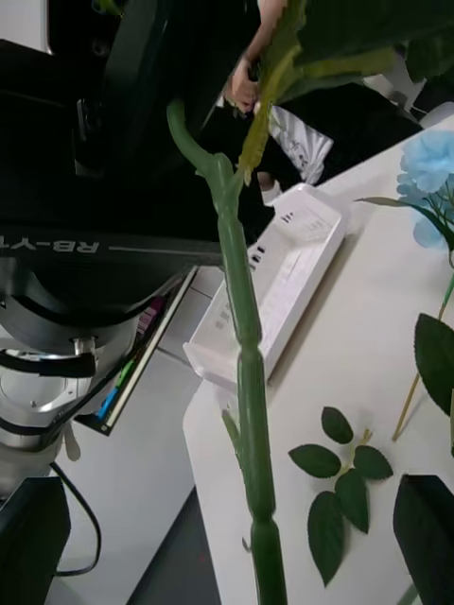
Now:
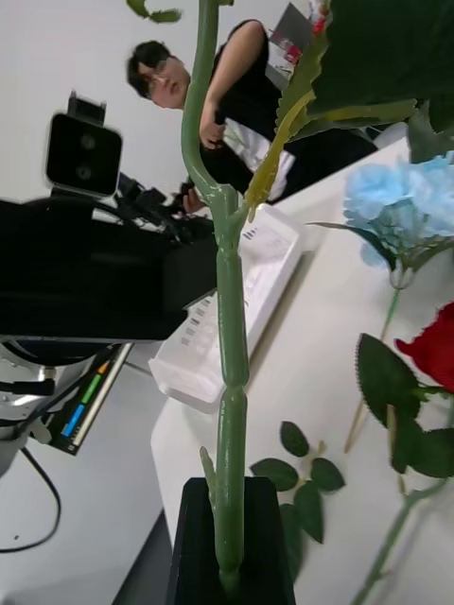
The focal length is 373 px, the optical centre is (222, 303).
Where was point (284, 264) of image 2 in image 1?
[325, 247]
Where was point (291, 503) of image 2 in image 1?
[333, 491]
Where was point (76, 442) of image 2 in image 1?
[109, 423]
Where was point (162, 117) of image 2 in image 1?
hidden
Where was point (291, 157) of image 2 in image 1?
[329, 141]
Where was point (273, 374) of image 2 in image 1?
[313, 360]
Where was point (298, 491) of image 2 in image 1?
[340, 478]
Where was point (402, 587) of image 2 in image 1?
out of view
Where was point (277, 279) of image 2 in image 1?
[318, 262]
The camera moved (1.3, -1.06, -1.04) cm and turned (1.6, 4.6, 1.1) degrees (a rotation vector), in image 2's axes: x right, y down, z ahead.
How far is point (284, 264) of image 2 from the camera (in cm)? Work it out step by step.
Match in image 1: (325, 247)
Lens distortion: small
Without the rotation = (325, 247) rotated by (-1.6, -4.6, -1.1) degrees = (292, 257)
Disparity in x = 292 - 284 = 8 px, too small to triangulate
Depth by eye ≈ 62.8 cm
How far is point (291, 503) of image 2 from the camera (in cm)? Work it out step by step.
Match in image 1: (333, 491)
Lens distortion: small
Without the rotation = (333, 491) rotated by (-1.6, -4.6, -1.1) degrees = (306, 498)
Disparity in x = 306 - 291 = 15 px
Pixels from centre = 306 - 222 = 84 px
Depth = (focal length × move right - pixels from centre × move ahead) / disparity = (373 × 1.3 - 84 × (-1.04)) / 15 = (484.9 - (-87.36)) / 15 = 572.26 / 15 = 38.2 cm
